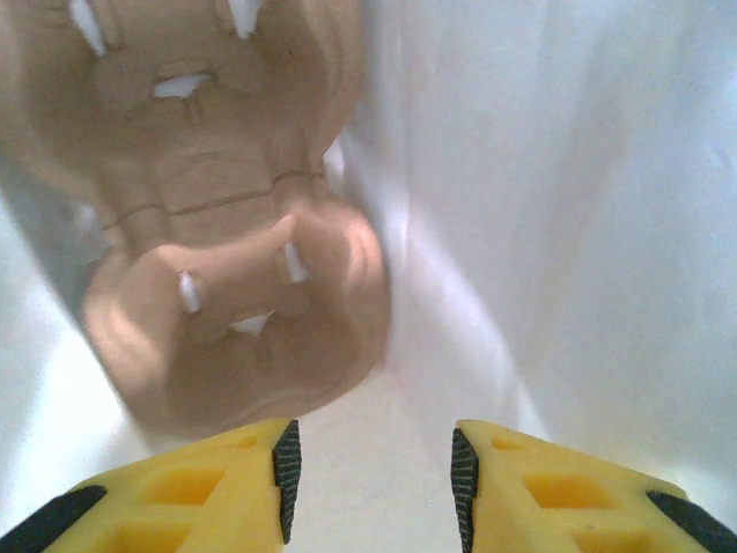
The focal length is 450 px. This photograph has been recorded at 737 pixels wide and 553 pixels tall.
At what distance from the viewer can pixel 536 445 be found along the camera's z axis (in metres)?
0.075

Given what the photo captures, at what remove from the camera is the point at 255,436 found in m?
0.080

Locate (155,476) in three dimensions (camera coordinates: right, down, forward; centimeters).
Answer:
(-3.2, 3.0, 6.6)

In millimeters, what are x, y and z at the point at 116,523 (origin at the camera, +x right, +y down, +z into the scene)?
(-32, 31, 56)

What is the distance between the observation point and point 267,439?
78 millimetres

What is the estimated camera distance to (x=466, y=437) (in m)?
0.080

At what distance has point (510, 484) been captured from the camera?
0.064m

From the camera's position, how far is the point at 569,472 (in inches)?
2.69

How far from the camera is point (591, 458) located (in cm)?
7.1

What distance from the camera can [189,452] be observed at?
0.073 m

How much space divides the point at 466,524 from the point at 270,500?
37 mm

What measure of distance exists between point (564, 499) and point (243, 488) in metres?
0.049

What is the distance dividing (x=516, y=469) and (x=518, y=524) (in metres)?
0.014

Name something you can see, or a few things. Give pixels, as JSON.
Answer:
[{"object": "brown pulp cup carrier", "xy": [229, 300]}]
